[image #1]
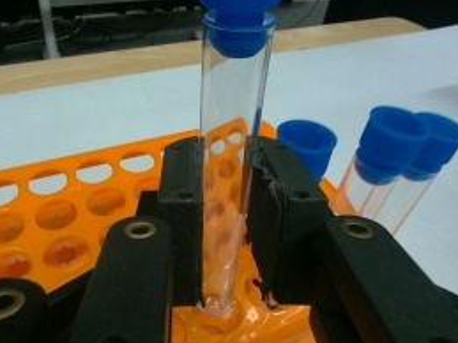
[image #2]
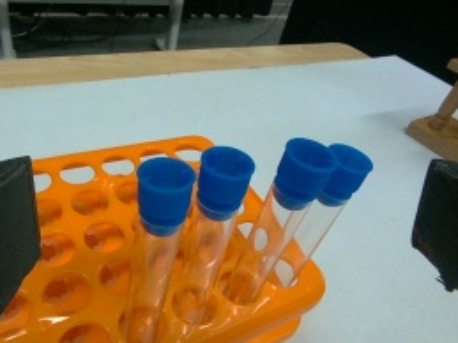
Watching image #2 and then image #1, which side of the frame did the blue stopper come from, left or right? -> left
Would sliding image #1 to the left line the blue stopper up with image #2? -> yes
